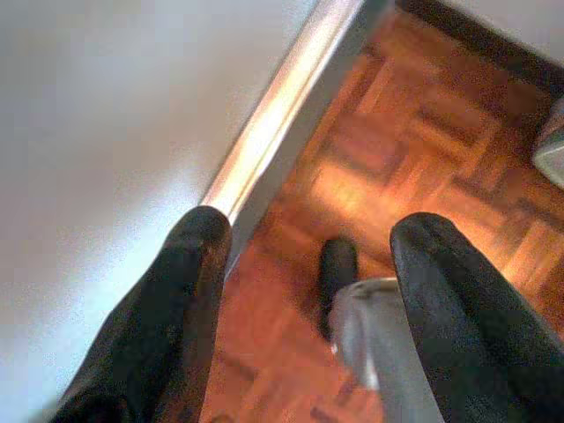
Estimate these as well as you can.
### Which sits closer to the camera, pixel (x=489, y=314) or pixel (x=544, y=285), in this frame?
pixel (x=489, y=314)

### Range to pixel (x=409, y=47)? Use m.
0.649 meters

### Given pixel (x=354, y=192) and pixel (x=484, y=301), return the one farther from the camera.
pixel (x=354, y=192)

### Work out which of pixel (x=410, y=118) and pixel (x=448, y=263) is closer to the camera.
pixel (x=448, y=263)

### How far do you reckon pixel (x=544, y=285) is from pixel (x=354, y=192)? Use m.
0.377 meters

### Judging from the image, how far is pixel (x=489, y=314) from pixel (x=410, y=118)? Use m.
0.646 meters

